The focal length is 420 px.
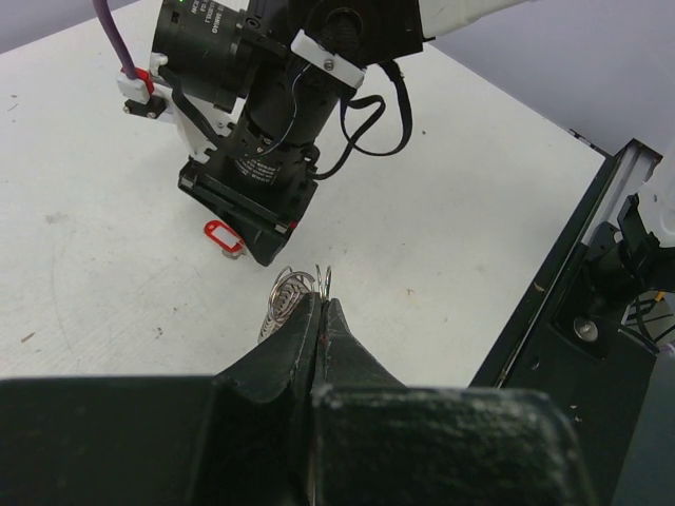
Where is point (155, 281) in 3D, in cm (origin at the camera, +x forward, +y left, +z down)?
(41.9, 18.2, 2.5)

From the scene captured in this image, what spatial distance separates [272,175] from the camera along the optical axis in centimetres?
31.1

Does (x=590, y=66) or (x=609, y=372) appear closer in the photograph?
(x=609, y=372)

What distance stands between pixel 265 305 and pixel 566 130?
0.607 metres

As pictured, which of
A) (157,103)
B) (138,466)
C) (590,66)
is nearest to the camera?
(138,466)

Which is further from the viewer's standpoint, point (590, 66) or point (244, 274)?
point (590, 66)

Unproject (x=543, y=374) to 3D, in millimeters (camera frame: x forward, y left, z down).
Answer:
(447, -226, 127)

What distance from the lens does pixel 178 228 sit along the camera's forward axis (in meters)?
0.453

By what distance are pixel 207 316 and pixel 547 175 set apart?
508mm

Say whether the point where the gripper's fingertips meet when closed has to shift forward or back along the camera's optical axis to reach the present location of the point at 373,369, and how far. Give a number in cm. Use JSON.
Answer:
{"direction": "back", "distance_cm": 6.7}

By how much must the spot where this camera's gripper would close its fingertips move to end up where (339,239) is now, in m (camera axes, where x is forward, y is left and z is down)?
(0.333, -0.009, -0.038)

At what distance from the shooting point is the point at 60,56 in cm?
54.5

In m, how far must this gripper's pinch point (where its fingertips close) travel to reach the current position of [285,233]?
0.199

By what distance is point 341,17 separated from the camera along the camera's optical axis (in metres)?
0.216

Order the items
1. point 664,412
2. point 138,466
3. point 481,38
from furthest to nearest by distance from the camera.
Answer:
1. point 481,38
2. point 664,412
3. point 138,466

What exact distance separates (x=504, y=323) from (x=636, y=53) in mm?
455

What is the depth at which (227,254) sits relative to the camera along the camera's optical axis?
0.448 m

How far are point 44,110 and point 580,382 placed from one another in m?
0.699

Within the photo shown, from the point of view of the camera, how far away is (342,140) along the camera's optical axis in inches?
22.05

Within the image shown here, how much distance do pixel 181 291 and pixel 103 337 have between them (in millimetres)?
81

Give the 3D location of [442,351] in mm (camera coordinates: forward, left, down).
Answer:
(438, -113, 99)

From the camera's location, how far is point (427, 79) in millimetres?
660

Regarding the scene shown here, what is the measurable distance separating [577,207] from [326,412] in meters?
0.654

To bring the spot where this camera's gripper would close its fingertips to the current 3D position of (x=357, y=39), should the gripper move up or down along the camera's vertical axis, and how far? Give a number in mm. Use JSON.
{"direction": "up", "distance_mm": 136}

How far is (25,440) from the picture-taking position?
31 mm

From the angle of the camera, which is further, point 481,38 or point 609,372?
point 481,38

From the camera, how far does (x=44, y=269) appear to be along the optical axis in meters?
0.405
